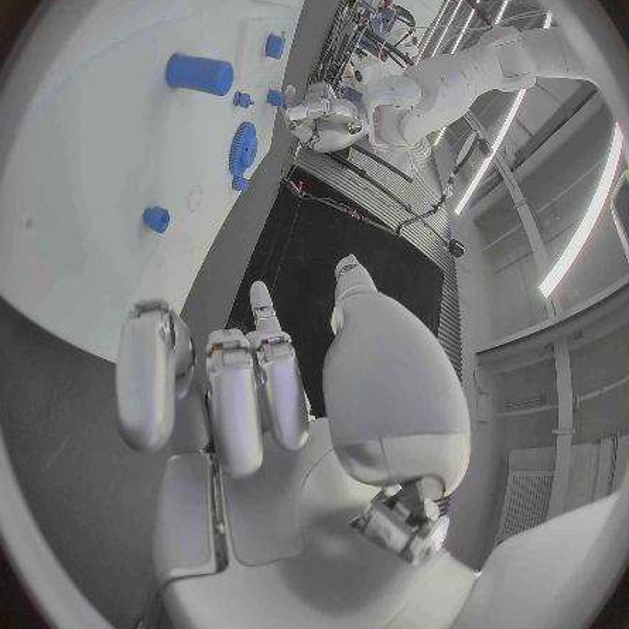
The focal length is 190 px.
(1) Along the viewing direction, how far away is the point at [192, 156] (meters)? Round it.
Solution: 0.13 m.
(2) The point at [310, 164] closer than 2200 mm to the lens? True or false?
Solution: True.
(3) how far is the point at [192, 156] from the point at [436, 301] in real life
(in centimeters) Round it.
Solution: 155 cm.
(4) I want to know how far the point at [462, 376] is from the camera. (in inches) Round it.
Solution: 57 in.
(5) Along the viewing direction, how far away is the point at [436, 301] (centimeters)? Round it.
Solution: 128 cm.
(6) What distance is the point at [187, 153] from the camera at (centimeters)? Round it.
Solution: 12 cm.
